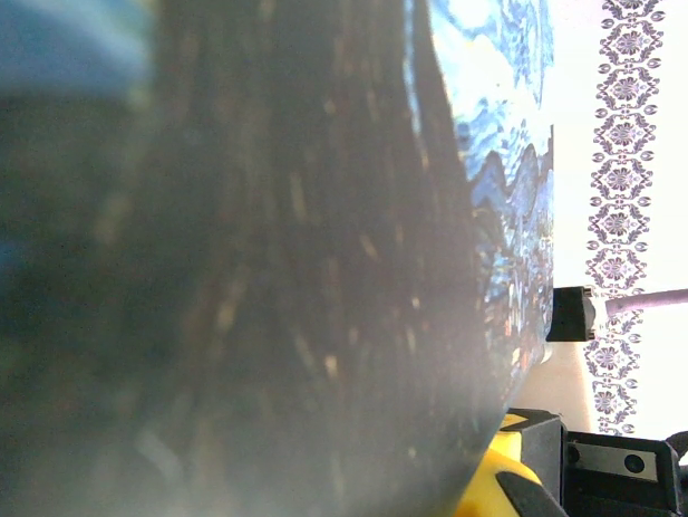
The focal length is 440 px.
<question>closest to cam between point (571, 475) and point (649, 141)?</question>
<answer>point (571, 475)</answer>
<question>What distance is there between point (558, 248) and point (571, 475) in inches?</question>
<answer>~20.0 in</answer>
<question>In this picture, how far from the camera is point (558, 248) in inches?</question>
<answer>~24.1 in</answer>
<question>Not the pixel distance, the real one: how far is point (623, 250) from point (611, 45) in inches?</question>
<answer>~10.9 in</answer>
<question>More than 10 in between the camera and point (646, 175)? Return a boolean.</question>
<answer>true</answer>
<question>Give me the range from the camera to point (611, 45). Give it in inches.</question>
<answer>~23.4 in</answer>
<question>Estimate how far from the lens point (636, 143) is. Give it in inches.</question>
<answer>~22.8 in</answer>
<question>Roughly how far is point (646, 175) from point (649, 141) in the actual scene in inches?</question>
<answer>~1.8 in</answer>
